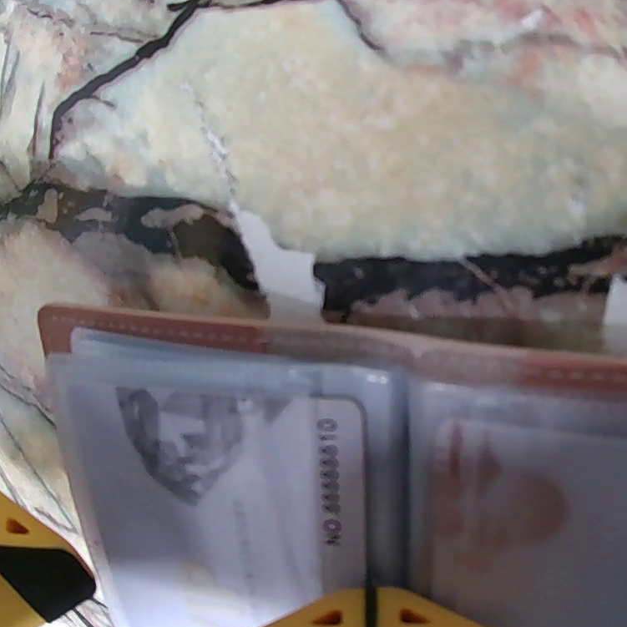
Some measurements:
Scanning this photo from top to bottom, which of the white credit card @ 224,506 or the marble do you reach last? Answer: the white credit card
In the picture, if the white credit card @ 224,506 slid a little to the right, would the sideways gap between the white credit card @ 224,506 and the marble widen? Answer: no
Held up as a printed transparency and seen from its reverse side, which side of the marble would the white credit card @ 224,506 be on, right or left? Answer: right
